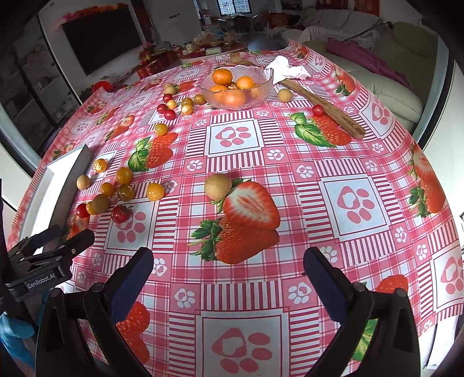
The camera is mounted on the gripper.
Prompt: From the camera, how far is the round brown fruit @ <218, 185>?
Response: 17.1 centimetres

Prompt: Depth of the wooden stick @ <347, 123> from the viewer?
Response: 20.0 centimetres

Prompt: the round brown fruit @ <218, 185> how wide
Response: 2.6 centimetres

